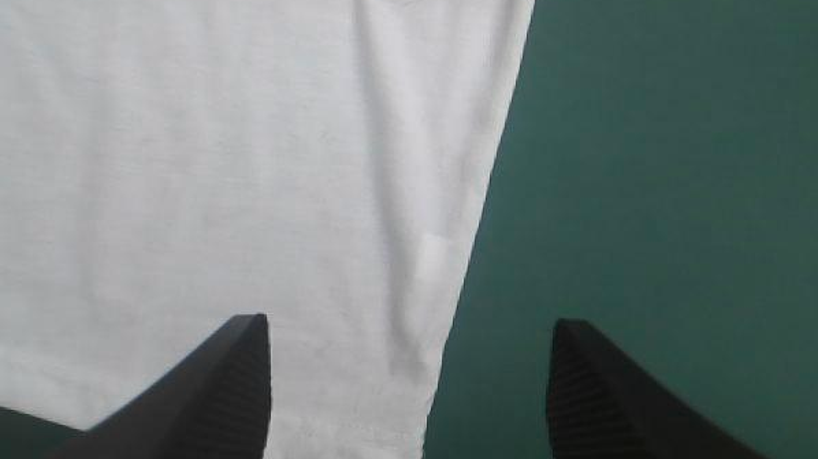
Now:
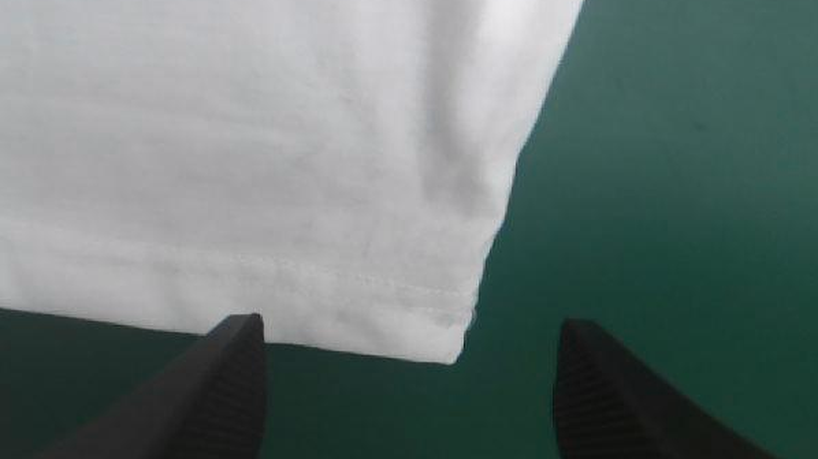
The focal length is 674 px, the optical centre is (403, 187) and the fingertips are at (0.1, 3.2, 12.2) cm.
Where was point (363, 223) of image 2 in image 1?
[354, 390]
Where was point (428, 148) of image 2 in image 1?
[391, 342]
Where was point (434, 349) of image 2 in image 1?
out of view
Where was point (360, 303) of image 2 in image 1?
[352, 443]
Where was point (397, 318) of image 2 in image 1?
[375, 454]
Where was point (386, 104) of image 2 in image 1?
[366, 316]
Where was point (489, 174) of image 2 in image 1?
[426, 357]
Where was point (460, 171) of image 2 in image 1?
[409, 356]
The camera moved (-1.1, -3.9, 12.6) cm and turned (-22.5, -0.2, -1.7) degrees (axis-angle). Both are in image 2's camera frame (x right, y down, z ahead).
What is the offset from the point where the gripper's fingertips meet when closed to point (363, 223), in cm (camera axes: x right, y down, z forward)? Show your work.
In image 1: (354, 390)
Lens distortion: small
Corrected for the turn = (354, 390) rotated by (22.5, 0.2, 1.7) degrees = (356, 118)
Shift in y = 118 − 223 = -105 px
Pixels from centre = 118 − 187 = -69 px
Depth = (focal length × move down − pixels from centre × move ahead) ÷ shift = (674 × (-3.9) − (-69) × 12.6) ÷ (-105) = (-2628.6 − (-869.4)) ÷ (-105) = -1759.2 ÷ (-105) = 16.8 cm
Right of the camera = (x − centre x) × depth ÷ focal length = (363 − 403) × 16.8 ÷ 674 = -1.0 cm
Down from the camera = (y − centre y) × depth ÷ focal length = (223 − 187) × 16.8 ÷ 674 = 0.9 cm
Offset = (right, down, depth) − fingertips = (-1.0, 0.9, 16.8) − (0.1, 3.2, 12.2) = (-1.1, -2.3, 4.6) cm
If I closed now, would that point be between the fingertips? no
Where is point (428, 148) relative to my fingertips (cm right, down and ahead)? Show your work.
In image 1: (391, 342)
Lens distortion: small
Corrected for the turn = (391, 342) rotated by (22.5, 0.2, 1.7) degrees = (393, 73)
Shift in y = 73 − 148 = -75 px
Pixels from centre = 73 − 187 = -114 px
Depth = (focal length × move down − pixels from centre × move ahead) ÷ shift = (674 × (-3.9) − (-114) × 12.6) ÷ (-75) = (-2628.6 − (-1436.4)) ÷ (-75) = -1192.2 ÷ (-75) = 15.9 cm
Right of the camera = (x − centre x) × depth ÷ focal length = (428 − 403) × 15.9 ÷ 674 = 0.6 cm
Down from the camera = (y − centre y) × depth ÷ focal length = (148 − 187) × 15.9 ÷ 674 = -0.9 cm
Offset = (right, down, depth) − fingertips = (0.6, -0.9, 15.9) − (0.1, 3.2, 12.2) = (0.5, -4.1, 3.7) cm
If I closed now, would that point be between the fingertips? no
